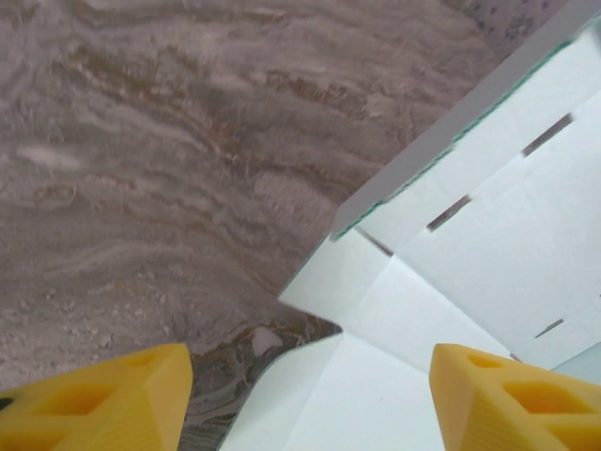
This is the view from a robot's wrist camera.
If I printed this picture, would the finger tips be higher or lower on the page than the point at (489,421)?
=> higher
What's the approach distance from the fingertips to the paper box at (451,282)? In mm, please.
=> 78 mm
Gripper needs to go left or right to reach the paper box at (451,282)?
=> right
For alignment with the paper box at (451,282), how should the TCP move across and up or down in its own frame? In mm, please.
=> 67 mm right / 28 mm down
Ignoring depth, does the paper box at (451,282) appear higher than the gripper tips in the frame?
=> yes
